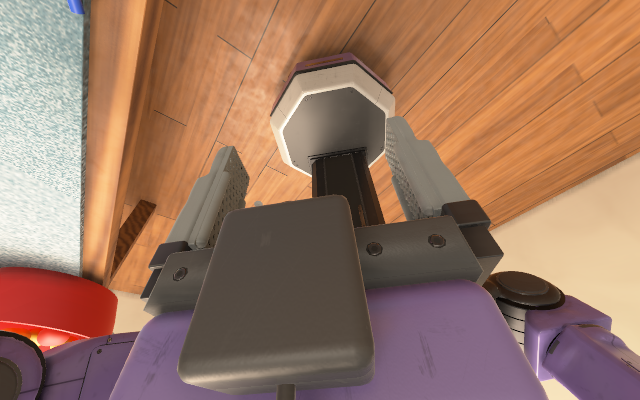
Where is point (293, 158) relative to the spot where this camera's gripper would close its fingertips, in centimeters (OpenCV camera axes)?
(-10.7, -14.3, 84.2)

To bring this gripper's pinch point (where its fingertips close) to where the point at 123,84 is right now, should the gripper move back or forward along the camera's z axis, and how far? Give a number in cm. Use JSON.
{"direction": "forward", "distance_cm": 18.1}

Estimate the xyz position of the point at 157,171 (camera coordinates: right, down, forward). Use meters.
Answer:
(-0.911, -0.160, 1.323)

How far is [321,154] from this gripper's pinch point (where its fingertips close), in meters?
0.842

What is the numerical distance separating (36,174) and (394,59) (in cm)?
111.5

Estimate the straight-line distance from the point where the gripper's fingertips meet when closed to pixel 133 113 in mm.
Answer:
387

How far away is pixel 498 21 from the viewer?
893 mm

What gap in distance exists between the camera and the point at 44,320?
1.851 ft

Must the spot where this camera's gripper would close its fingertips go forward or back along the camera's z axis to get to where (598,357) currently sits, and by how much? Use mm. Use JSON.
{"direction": "forward", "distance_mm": 95}

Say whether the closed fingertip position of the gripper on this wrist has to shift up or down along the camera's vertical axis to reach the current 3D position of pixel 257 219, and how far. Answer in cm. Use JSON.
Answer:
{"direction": "down", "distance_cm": 3.7}

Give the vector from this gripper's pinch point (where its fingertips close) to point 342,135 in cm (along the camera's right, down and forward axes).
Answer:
(9.4, -22.1, 77.4)

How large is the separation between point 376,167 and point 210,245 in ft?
4.341

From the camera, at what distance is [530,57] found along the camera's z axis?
98.4cm

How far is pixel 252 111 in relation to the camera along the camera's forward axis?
1.102m

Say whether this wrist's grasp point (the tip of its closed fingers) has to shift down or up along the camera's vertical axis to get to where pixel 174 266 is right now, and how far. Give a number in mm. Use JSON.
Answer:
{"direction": "down", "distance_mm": 54}

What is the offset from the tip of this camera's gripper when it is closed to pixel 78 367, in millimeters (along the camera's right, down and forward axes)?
(-224, 192, 69)

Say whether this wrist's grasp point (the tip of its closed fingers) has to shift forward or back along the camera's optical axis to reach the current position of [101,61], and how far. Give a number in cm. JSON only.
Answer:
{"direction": "forward", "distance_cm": 16.0}

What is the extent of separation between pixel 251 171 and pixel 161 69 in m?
0.591

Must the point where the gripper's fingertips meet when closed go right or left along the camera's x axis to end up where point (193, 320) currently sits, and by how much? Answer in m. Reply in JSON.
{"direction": "left", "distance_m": 0.017}

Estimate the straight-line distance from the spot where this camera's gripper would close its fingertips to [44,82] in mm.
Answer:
417
